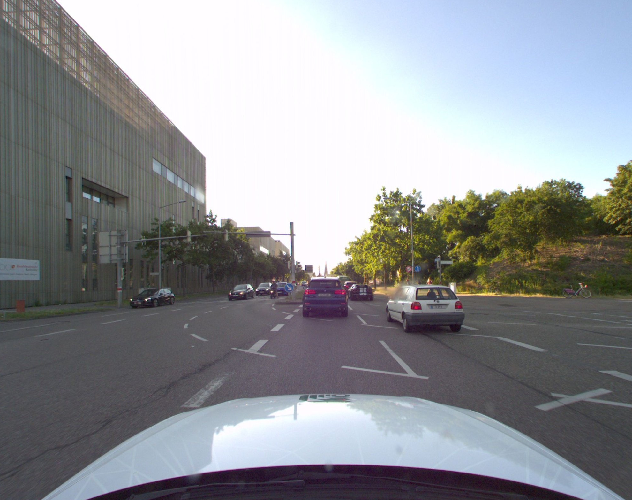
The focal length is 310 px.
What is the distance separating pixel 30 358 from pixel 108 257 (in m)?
21.6

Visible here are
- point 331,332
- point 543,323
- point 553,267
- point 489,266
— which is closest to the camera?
point 331,332

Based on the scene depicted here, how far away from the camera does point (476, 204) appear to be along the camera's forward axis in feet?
149

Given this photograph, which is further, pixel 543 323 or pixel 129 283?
pixel 129 283

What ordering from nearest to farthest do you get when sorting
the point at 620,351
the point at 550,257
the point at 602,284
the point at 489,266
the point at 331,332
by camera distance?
the point at 620,351 < the point at 331,332 < the point at 602,284 < the point at 550,257 < the point at 489,266

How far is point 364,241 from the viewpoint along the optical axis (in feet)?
150

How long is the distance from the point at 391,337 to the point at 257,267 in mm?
61600

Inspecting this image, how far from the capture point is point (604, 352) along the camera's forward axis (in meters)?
6.01

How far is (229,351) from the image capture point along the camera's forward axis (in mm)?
6766

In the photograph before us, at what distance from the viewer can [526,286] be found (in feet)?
92.6

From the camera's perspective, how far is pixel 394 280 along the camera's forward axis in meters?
73.4

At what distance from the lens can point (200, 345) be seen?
7.63 m

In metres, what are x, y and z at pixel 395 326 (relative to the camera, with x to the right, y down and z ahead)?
(2.66, 2.54, 10.07)

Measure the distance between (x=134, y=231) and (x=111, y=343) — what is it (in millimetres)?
35931

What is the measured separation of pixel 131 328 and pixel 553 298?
26.8 meters

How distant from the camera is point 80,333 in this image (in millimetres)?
10675

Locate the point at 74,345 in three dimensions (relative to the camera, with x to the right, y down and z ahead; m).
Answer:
(-6.43, 2.53, 8.17)

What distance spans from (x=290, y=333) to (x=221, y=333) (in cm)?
214

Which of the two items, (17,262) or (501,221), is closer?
(17,262)

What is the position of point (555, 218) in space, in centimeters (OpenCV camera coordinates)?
(2311, -291, 2985)

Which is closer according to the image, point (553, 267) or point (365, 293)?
point (365, 293)

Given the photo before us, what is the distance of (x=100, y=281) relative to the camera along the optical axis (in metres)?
32.7

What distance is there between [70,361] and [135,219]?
38.3 meters
